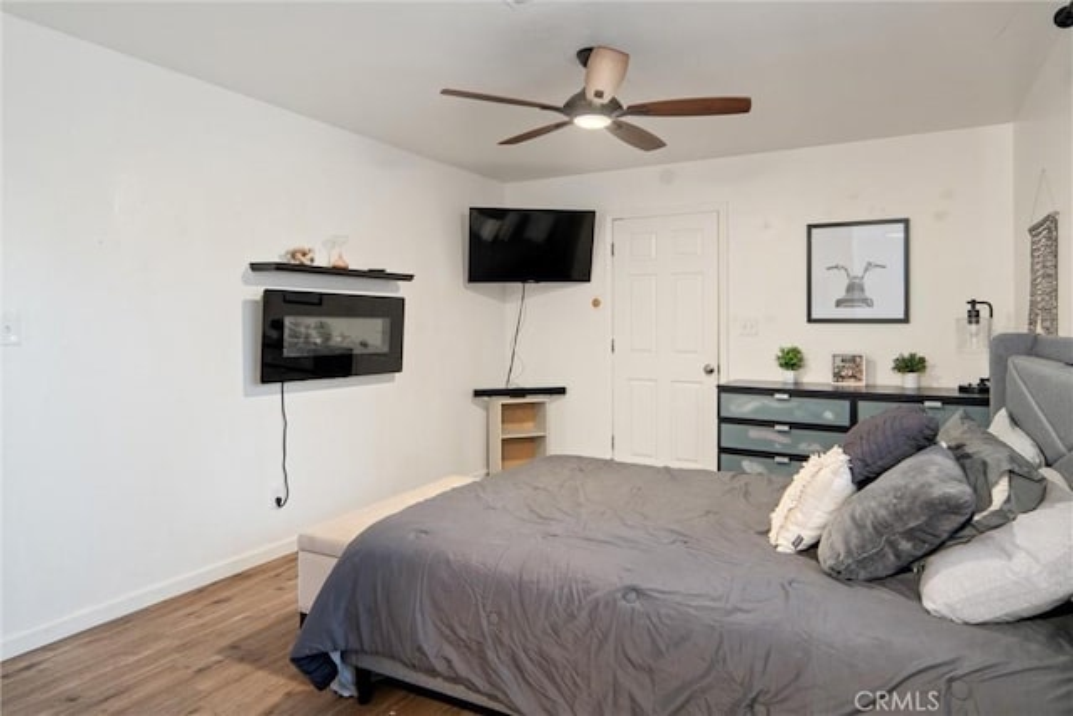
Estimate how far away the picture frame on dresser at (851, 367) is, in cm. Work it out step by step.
Edge pixels: (831, 369), (866, 369)
True size ≈ 22.8 cm
Size in pixels = 866 - 831 = 35 px
Focal length ≈ 660 px
Depth = focal length × true size / size in pixels = 660 × 22.8 / 35 = 429.9 cm
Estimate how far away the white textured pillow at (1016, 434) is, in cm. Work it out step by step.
Edge pixels: (994, 414), (1041, 468)
True size ≈ 23.5 cm
Size in pixels = √((1041 - 994)² + (468 - 414)²) = 72 px
Depth = focal length × true size / size in pixels = 660 × 23.5 / 72 = 215.4 cm
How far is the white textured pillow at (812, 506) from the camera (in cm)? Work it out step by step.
Edge pixels: (845, 453), (775, 549)
True size ≈ 35.8 cm
Size in pixels = √((845 - 775)² + (549 - 453)²) = 119 px
Depth = focal length × true size / size in pixels = 660 × 35.8 / 119 = 198.6 cm
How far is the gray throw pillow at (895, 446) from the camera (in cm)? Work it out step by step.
Edge pixels: (850, 470), (936, 418)
True size ≈ 30.1 cm
Size in pixels = √((936 - 850)² + (470 - 418)²) = 100 px
Depth = focal length × true size / size in pixels = 660 × 30.1 / 100 = 198.7 cm
